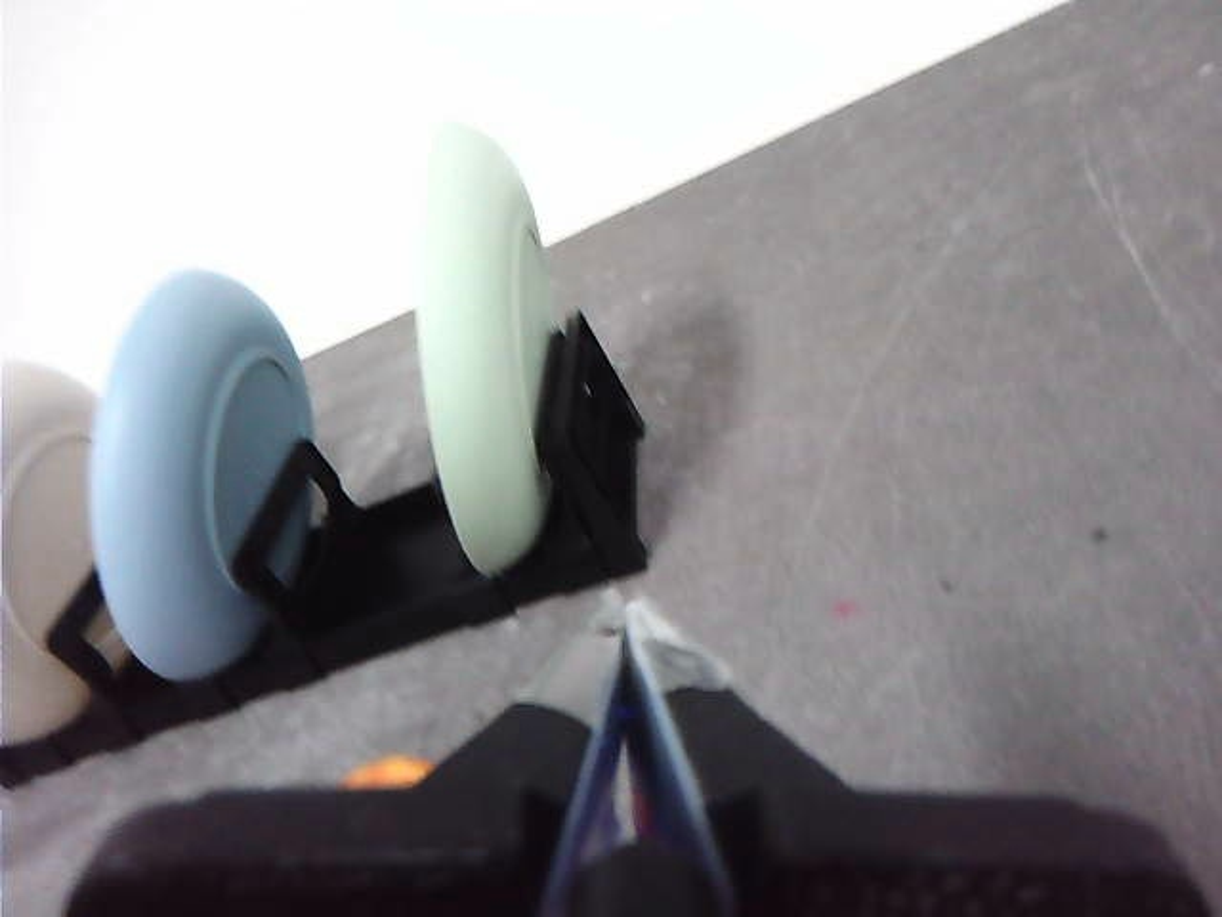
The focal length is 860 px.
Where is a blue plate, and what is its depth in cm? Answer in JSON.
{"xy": [205, 402], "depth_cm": 37.1}
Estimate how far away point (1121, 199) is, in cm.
43.7
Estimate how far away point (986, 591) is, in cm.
29.9
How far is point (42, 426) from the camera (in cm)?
43.6
